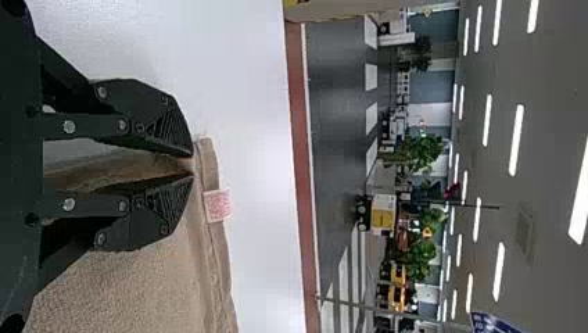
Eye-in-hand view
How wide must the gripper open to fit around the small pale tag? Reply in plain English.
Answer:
About 0.019 meters across.
